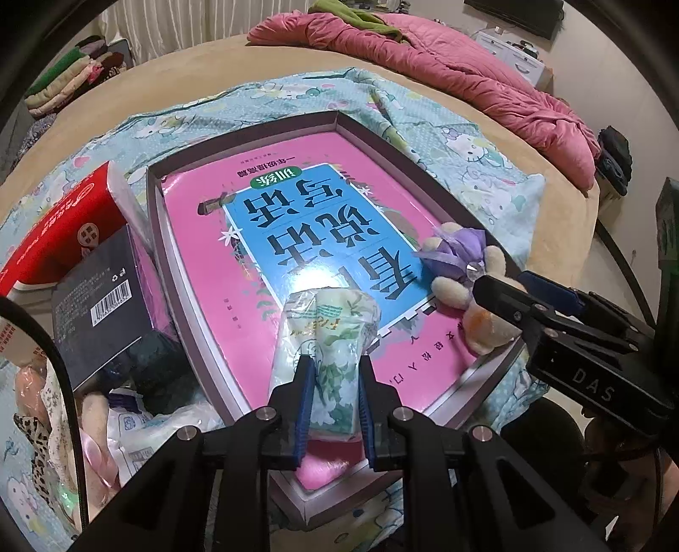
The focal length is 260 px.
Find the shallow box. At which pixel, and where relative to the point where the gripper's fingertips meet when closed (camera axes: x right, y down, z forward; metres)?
(178, 297), offset (-0.101, -0.035, 0.014)

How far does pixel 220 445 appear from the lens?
64 millimetres

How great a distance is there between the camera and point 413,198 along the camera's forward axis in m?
0.23

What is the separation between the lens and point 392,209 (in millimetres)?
222

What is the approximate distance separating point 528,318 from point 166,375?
203 mm

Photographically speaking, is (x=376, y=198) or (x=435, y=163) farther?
(x=435, y=163)

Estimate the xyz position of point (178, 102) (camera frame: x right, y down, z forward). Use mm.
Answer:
(-306, -375, 324)

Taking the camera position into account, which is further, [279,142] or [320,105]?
[320,105]

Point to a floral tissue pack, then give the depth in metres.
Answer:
(329,347), 0.122 metres

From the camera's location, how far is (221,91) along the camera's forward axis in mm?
345

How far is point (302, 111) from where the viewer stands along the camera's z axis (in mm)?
309

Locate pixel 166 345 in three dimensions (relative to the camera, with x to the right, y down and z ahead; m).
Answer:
(-0.083, 0.023, 0.106)

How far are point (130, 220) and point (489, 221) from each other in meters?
0.32

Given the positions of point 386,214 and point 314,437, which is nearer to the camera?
point 314,437

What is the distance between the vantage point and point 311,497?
0.355 ft

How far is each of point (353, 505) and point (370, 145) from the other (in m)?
0.31

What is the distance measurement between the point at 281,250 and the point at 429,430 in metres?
0.15

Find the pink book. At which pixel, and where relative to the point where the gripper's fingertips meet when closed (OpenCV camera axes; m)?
[296,212], offset (-0.033, -0.105, 0.075)

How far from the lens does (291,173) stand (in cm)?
22.8

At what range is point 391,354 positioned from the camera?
16.1cm
